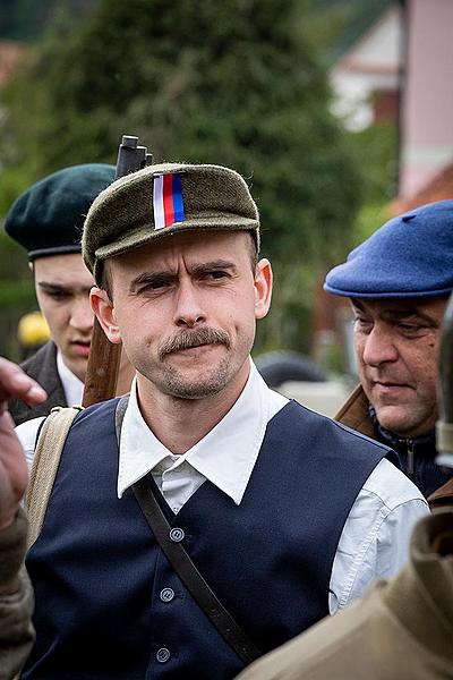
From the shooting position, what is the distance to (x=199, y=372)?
564cm

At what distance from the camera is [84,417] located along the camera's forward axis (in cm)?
629

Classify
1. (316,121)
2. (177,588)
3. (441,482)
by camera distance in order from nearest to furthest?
(177,588)
(441,482)
(316,121)

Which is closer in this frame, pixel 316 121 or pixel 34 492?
pixel 34 492

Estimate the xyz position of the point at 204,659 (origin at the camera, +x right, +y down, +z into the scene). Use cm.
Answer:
(-5, 68, 531)

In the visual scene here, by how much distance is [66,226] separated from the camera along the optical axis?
844 cm

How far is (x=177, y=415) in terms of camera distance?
19.3 ft

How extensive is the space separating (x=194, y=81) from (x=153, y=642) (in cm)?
3465

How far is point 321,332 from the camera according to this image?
61952mm

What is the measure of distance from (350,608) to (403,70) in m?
53.6

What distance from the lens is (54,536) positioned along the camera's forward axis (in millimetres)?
5776

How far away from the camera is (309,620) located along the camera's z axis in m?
5.39

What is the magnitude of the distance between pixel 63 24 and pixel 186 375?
56449 mm

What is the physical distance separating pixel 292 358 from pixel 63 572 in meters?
19.5

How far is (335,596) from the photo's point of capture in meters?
5.41

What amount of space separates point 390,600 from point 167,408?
249cm

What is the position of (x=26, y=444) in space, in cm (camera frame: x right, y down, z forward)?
(-50, 26, 619)

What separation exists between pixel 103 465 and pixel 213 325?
0.55 m

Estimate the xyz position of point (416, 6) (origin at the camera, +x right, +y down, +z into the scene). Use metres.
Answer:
(4.13, -7.27, 54.01)

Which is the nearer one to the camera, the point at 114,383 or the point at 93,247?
the point at 93,247

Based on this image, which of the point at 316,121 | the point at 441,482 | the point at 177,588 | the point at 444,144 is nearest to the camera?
the point at 177,588

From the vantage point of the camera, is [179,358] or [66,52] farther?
[66,52]

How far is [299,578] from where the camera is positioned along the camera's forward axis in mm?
5404
